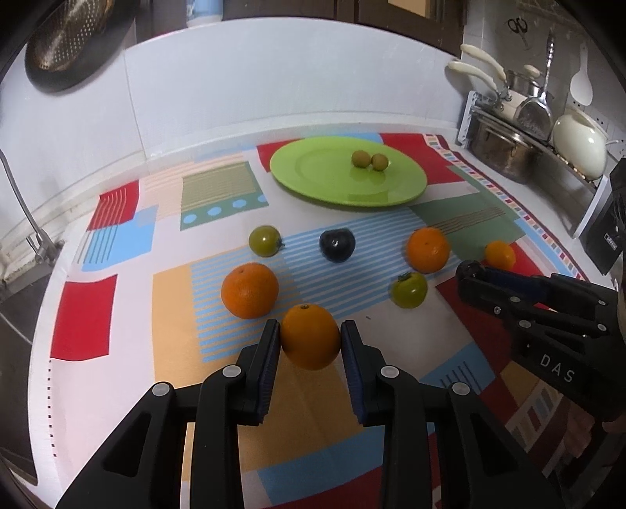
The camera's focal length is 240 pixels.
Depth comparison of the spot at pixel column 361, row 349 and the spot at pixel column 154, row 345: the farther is the spot at pixel column 154, row 345.
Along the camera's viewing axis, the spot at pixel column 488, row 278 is 0.14 m out.
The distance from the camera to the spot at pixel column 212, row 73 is 0.25 m.
